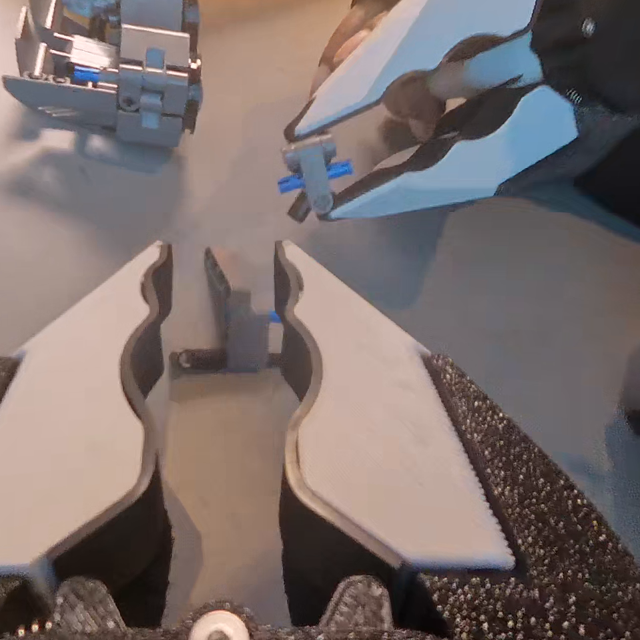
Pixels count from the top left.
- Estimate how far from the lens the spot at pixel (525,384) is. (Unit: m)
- 0.274 metres.
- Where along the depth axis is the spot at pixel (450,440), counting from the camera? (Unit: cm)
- 8.4 centimetres.
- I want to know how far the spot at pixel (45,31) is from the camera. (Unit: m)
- 0.196 metres.
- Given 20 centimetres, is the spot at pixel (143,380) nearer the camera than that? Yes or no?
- Yes.
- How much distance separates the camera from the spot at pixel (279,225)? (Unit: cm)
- 23.7 centimetres.
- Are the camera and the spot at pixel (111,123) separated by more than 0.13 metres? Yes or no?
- Yes.
